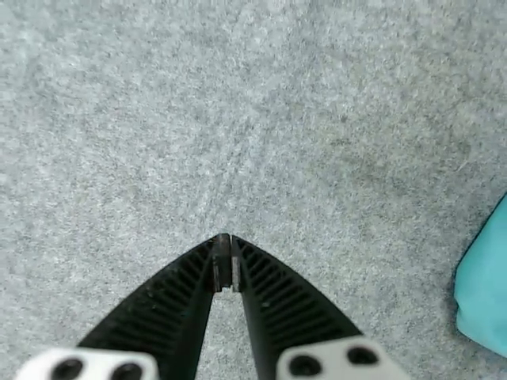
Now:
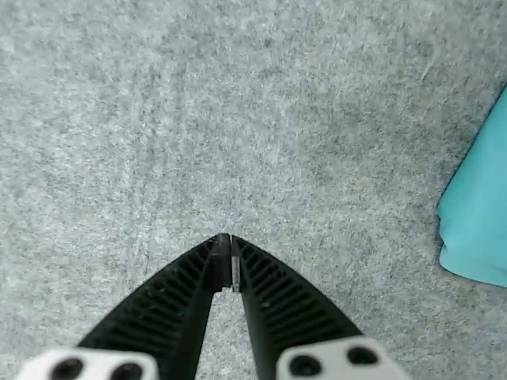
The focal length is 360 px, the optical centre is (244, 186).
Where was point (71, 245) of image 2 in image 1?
[139, 253]
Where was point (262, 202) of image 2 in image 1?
[312, 246]
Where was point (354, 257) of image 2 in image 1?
[380, 308]
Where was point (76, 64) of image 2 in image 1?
[188, 105]
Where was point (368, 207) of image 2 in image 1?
[399, 267]
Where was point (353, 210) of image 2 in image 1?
[386, 267]
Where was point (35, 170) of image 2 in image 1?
[127, 183]
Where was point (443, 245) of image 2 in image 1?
[457, 308]
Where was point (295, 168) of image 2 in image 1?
[345, 222]
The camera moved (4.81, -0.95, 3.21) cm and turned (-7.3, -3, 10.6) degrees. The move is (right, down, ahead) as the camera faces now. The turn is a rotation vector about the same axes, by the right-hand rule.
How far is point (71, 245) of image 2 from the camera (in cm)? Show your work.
Match in image 1: (139, 253)
Lens distortion: small
Corrected for the turn = (139, 253) rotated by (7.3, 3, -10.6) degrees = (170, 222)
Parallax in x = 170 − 71 = 99 px
Pixels from centre = 170 − 244 = -74 px
Depth = (focal length × move right − pixels from centre × move ahead) / parallax = (360 × 4.81 − (-74) × 3.21) / 99 = (1731.6 − (-237.54)) / 99 = 1969.14 / 99 = 19.9 cm
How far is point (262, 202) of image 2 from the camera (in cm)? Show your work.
Match in image 1: (312, 246)
Lens distortion: small
Corrected for the turn = (312, 246) rotated by (7.3, 3, -10.6) degrees = (337, 185)
Parallax in x = 337 − 262 = 75 px
Pixels from centre = 337 − 244 = 93 px
Depth = (focal length × move right − pixels from centre × move ahead) / parallax = (360 × 4.81 − 93 × 3.21) / 75 = (1731.6 − 298.53) / 75 = 1433.07 / 75 = 19.1 cm
